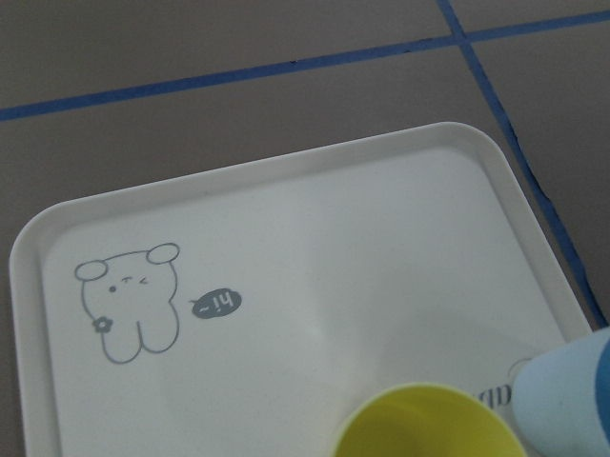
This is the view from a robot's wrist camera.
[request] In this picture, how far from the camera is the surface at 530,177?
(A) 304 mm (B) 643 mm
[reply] A
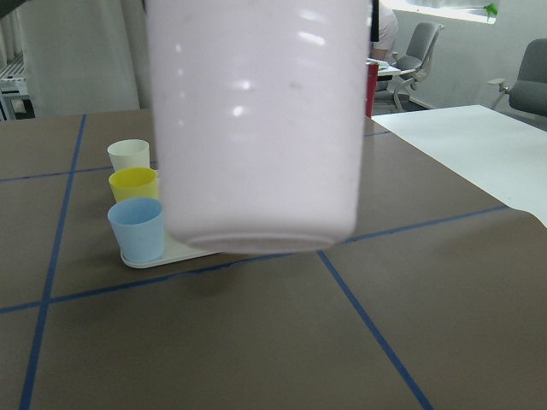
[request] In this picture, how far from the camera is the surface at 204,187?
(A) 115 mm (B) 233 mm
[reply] A
